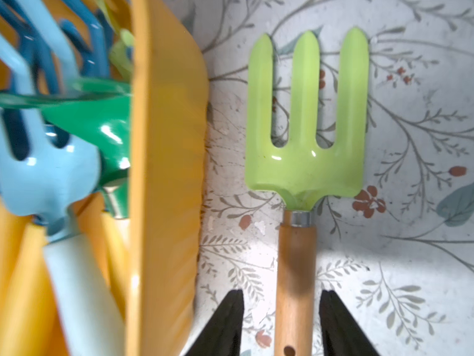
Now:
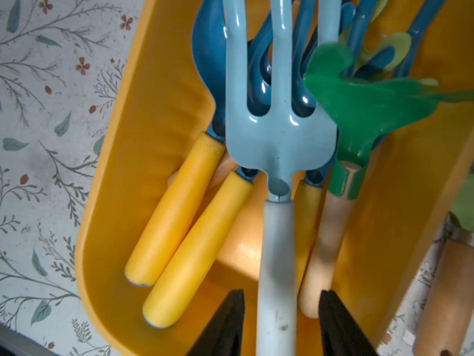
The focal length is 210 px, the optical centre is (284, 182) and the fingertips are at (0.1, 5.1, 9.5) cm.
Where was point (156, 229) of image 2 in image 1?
out of view
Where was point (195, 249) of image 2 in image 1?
[18, 304]
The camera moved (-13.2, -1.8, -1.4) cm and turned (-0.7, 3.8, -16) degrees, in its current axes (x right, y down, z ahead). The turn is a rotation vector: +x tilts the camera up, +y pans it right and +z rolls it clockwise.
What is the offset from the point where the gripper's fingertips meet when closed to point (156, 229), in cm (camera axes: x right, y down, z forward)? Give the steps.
In image 1: out of view, so can't triangulate
Depth by eye ≈ 13.4 cm
Right of the camera ≈ -8.1 cm
Down from the camera ≈ 2.8 cm
Offset = (right, down, depth) − fingertips = (-8.1, 2.8, 13.4) − (0.1, 5.1, 9.5) = (-8.2, -2.3, 3.9) cm
Between the fingers? no
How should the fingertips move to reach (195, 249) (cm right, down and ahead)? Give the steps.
In image 1: (18, 304)
Lens distortion: small
Corrected for the turn = (18, 304) rotated by (0.7, -3.8, 16) degrees = (-46, 225)
Disparity in x = -46 − 195 = -241 px
Pixels from centre = -46 − 284 = -330 px
Depth = (focal length × move right − pixels from centre × move ahead) ÷ disparity = (210 × (-13.2) − (-330) × (-1.4)) ÷ (-241) = (-2772 − 462) ÷ (-241) = -3234 ÷ (-241) = 13.4 cm
Right of the camera ≈ -5.7 cm
Down from the camera ≈ 4.0 cm
Offset = (right, down, depth) − fingertips = (-5.7, 4.0, 13.4) − (0.1, 5.1, 9.5) = (-5.8, -1.1, 3.9) cm
Between the fingers? no
